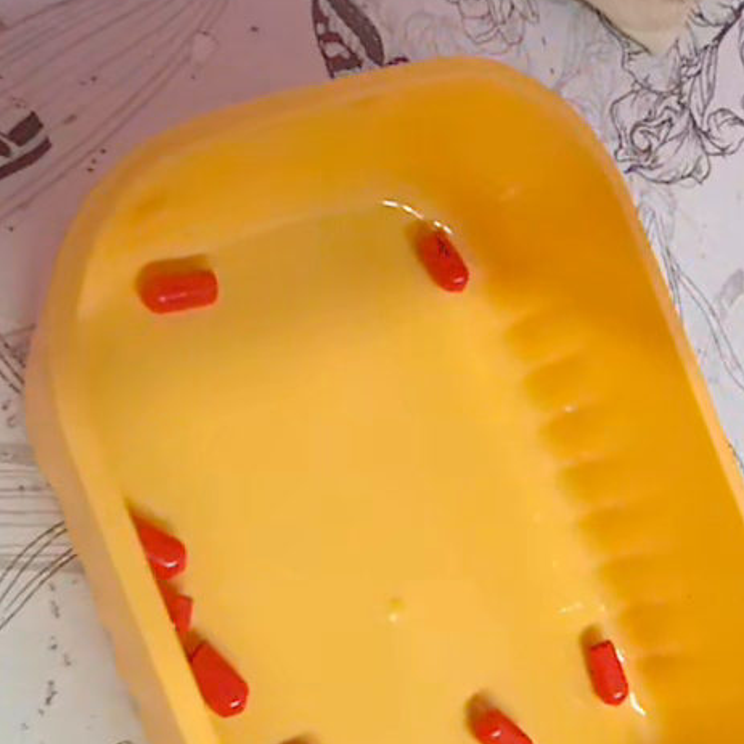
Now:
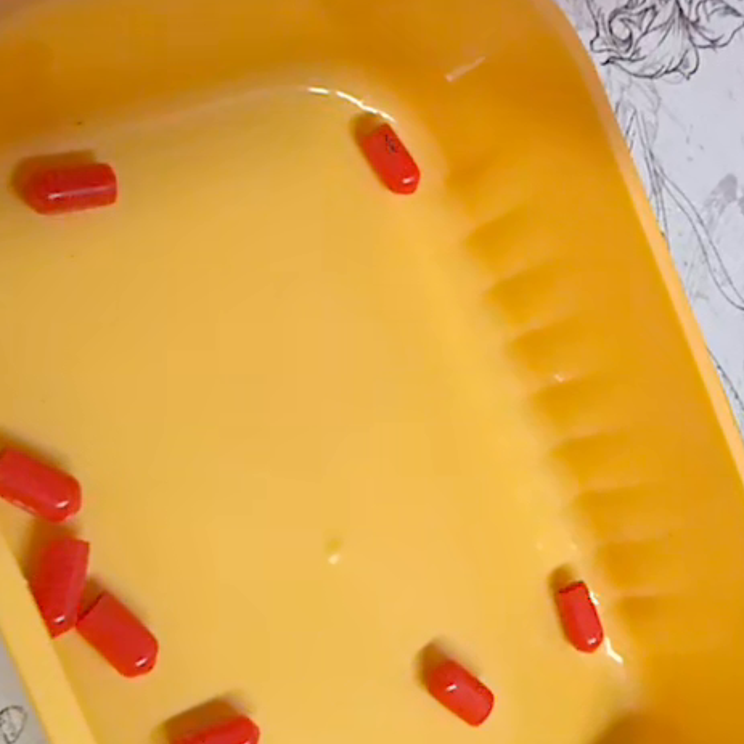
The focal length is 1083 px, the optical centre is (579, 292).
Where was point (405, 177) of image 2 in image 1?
[456, 277]
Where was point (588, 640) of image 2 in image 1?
[615, 694]
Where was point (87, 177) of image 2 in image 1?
[193, 281]
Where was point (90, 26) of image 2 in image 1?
[214, 161]
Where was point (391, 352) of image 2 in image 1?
[442, 432]
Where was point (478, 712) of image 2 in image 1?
out of view
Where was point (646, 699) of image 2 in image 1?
out of view
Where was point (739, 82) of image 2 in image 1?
out of view
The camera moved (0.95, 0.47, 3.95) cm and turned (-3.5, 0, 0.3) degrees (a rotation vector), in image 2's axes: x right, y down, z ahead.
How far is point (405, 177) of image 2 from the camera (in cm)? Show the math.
Same point in image 1: (456, 277)
Lens distortion: small, but non-square pixels can throw off triangulation
Depth ≈ 29.6 cm
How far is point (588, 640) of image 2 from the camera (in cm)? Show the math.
Same point in image 1: (615, 694)
Lens distortion: small, but non-square pixels can throw off triangulation
Depth ≈ 30.8 cm
